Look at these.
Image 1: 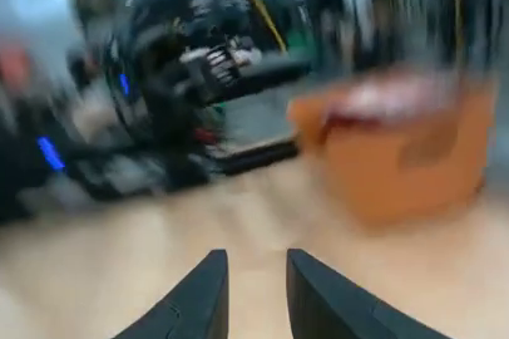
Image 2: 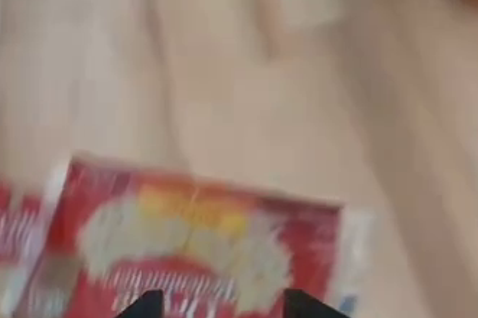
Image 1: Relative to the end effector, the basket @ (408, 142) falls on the right.
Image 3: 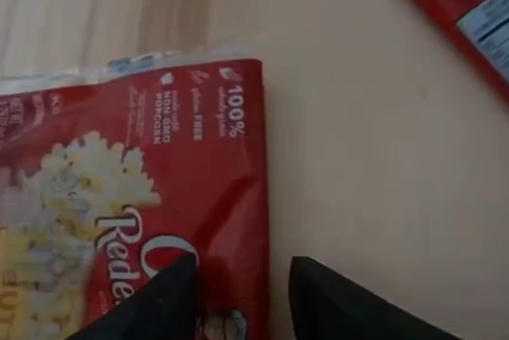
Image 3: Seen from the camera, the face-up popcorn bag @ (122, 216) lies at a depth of 116 millimetres.
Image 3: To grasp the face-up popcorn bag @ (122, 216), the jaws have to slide left.
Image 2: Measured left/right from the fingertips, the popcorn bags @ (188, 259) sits 8 millimetres left.
